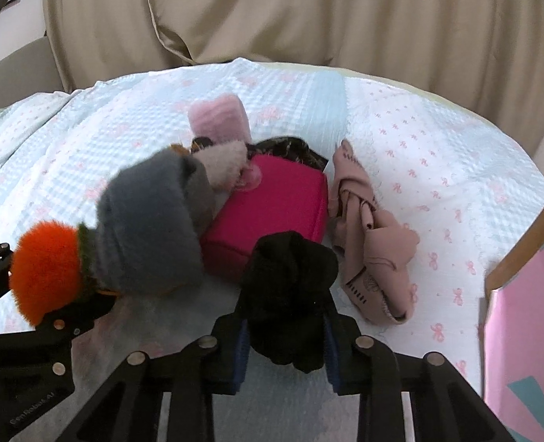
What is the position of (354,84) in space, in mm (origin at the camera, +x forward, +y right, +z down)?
(407, 161, -276)

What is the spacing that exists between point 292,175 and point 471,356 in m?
0.18

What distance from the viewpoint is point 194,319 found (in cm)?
12.7

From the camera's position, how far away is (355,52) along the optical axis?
500mm

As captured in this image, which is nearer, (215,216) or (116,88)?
(215,216)

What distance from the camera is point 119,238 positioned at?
94 mm

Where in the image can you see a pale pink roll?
[220,119]

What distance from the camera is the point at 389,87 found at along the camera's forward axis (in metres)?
0.42

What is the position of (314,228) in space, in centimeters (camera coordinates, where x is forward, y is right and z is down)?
(13.4, 2.4, 0.4)

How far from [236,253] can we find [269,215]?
29 millimetres

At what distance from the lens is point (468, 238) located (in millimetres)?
165

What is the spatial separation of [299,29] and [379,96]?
0.32 m

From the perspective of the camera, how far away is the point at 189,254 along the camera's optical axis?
4.16 inches

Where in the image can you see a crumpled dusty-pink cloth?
[369,242]

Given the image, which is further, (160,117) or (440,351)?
(160,117)

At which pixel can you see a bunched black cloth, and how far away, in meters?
(291, 277), 0.085 meters

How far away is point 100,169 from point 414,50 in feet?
2.37

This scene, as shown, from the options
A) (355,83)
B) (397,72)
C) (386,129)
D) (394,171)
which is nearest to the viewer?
(394,171)

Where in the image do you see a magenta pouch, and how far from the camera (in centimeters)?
[275, 203], 13.8 centimeters

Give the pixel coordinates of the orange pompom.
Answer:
(44, 266)

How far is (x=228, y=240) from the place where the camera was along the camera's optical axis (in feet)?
0.40

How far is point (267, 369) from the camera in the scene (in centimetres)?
10.8
